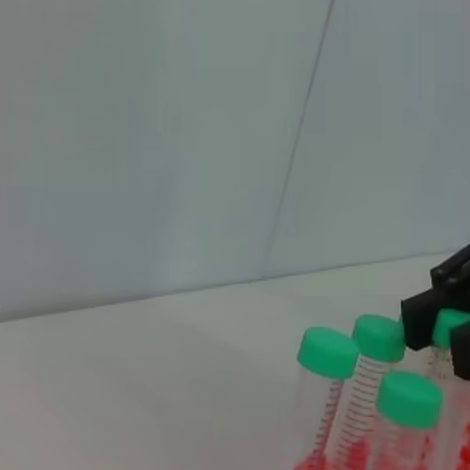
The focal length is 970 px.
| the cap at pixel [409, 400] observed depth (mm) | 321 |
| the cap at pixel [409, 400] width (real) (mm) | 20 |
